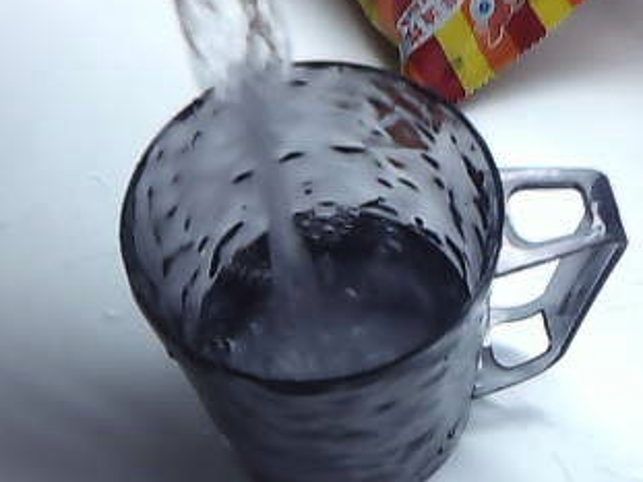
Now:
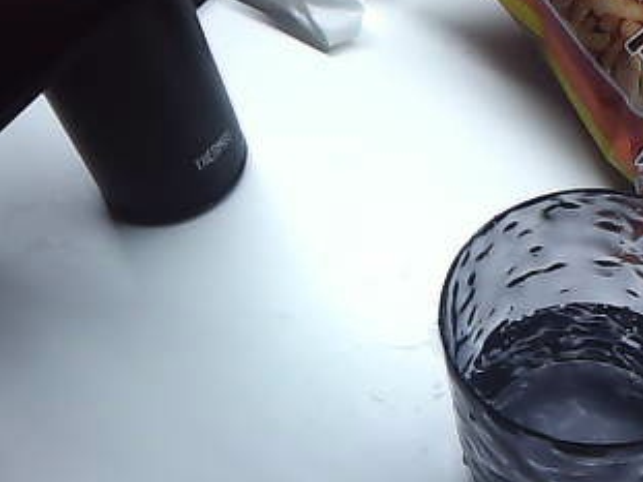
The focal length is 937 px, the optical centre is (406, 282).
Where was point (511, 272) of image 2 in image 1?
[236, 164]
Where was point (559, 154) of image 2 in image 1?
[319, 15]
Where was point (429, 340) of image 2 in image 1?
hidden
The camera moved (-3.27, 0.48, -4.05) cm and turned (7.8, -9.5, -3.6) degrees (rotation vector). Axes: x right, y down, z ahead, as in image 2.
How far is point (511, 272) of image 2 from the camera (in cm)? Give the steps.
In image 1: (236, 164)
Lens distortion: small
With the camera's turn undone = (236, 164) rotated by (-7.8, 9.5, 3.6) degrees = (398, 288)
Disparity in x = 398 - 511 = -113 px
Pixels from centre = 398 - 406 = -8 px
Depth = (focal length · move right - pixels from centre · move ahead) / disparity = (937 · (-3.27) - (-8) · (-4.05)) / (-113) = (-3063.99 - 32.4) / (-113) = -3096.39 / (-113) = 27.4 cm
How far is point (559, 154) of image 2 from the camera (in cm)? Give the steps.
In image 1: (319, 15)
Lens distortion: small
With the camera's turn undone = (319, 15) rotated by (-7.8, 9.5, 3.6) degrees = (488, 149)
Disparity in x = 488 - 559 = -71 px
Pixels from centre = 488 - 406 = 82 px
Depth = (focal length · move right - pixels from centre · move ahead) / disparity = (937 · (-3.27) - 82 · (-4.05)) / (-71) = (-3063.99 - (-332.1)) / (-71) = -2731.89 / (-71) = 38.5 cm
